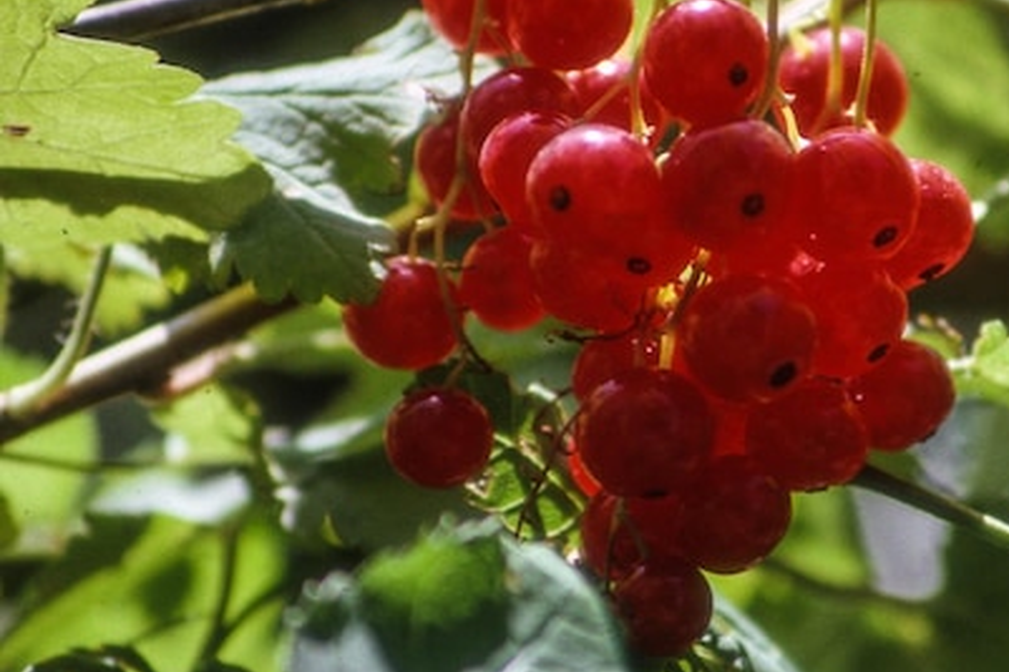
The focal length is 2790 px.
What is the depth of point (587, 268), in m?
0.18
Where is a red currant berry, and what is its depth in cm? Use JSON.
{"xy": [605, 197], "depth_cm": 17.7}
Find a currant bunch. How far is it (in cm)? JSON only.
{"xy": [663, 250], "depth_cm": 18.1}
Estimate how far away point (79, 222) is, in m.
0.21
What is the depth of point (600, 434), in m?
0.18
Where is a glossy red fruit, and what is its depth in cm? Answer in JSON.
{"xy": [746, 336], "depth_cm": 17.6}
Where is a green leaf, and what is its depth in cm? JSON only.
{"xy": [330, 159], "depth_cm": 21.5}
